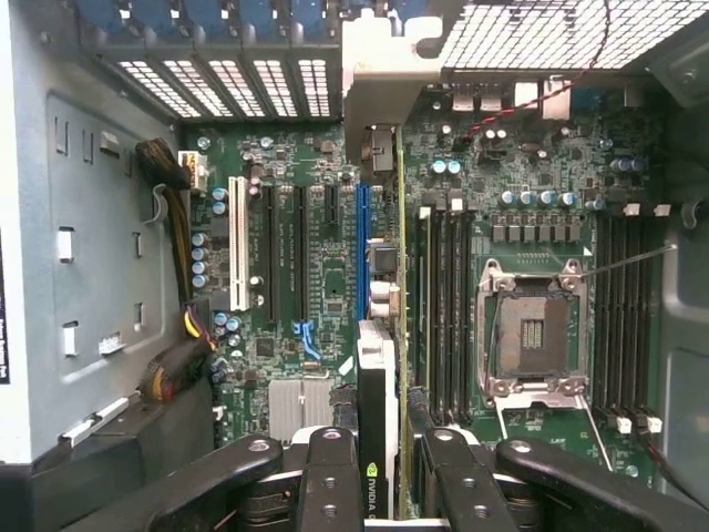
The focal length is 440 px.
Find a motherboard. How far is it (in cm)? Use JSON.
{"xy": [530, 202], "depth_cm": 29.4}
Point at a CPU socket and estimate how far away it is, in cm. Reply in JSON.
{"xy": [533, 315], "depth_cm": 29.6}
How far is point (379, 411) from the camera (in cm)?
12.5
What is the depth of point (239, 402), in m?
0.297
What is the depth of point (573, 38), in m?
0.217
